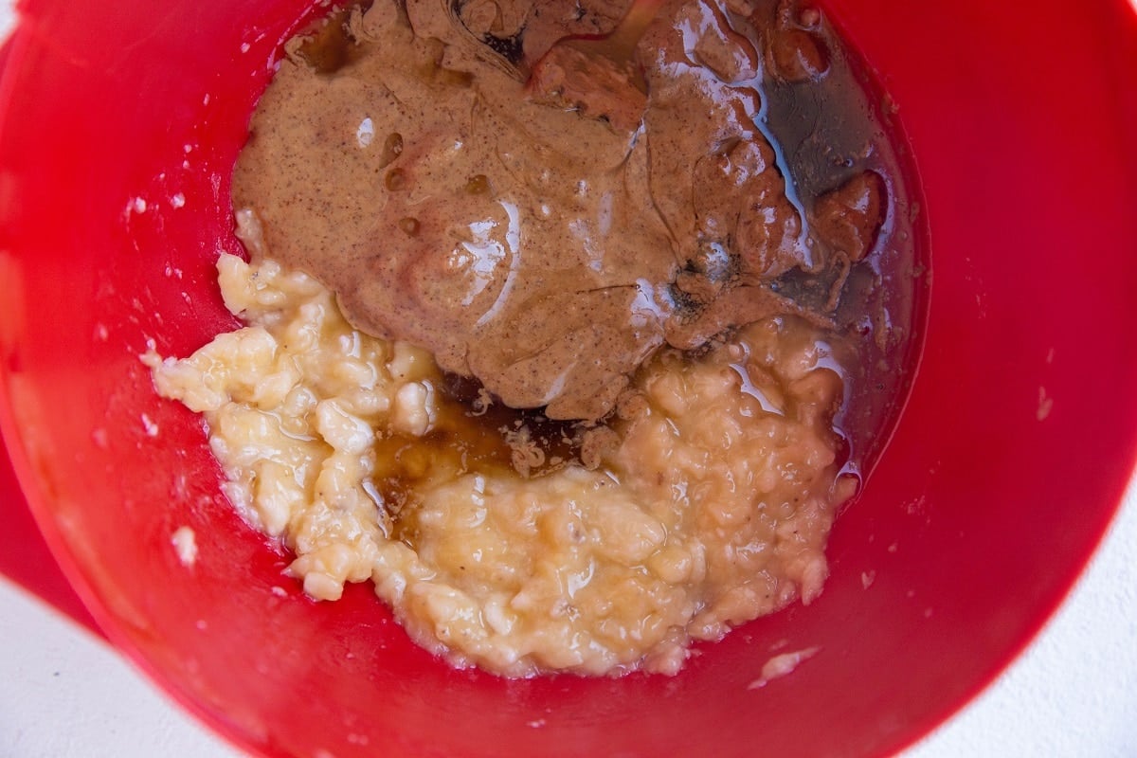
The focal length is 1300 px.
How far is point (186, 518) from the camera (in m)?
0.22
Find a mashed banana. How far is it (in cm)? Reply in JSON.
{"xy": [508, 533], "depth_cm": 23.6}
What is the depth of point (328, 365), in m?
0.24
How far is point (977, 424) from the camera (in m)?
0.23
